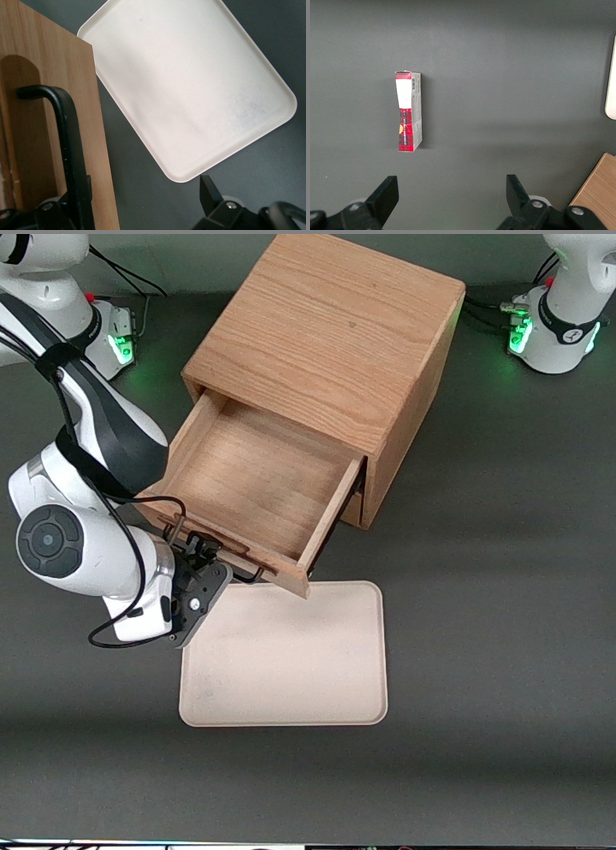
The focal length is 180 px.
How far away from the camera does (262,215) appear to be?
89mm

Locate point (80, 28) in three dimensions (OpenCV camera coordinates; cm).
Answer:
(-16.2, -18.7, 39.6)

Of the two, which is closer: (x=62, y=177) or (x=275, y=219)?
(x=275, y=219)

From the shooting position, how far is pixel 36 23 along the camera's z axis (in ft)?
0.481

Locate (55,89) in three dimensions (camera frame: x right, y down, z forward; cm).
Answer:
(-6.2, -1.6, 11.5)

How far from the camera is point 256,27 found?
328 millimetres

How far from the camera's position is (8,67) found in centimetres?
12.0

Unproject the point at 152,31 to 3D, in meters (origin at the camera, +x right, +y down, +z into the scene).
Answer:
(-0.006, -0.168, 0.367)

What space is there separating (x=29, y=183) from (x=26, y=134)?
0.032 metres

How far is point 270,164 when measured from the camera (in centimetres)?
33.8

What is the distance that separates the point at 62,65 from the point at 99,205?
143 millimetres

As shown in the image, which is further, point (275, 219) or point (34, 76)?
point (34, 76)

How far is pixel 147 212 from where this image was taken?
0.396 m

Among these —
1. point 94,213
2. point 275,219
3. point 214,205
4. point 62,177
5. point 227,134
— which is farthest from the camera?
point 227,134

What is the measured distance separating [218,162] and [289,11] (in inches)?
11.58

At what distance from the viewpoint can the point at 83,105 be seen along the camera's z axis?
19.4 cm

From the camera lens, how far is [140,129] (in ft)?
1.264

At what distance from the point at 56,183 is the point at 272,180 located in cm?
36.2

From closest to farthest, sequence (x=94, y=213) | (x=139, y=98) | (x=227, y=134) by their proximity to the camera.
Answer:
(x=94, y=213)
(x=227, y=134)
(x=139, y=98)

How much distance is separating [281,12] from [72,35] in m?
0.345

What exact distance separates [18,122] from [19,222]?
6.0cm

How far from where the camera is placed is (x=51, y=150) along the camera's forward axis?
0.144 meters

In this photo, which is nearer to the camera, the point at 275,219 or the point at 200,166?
the point at 275,219
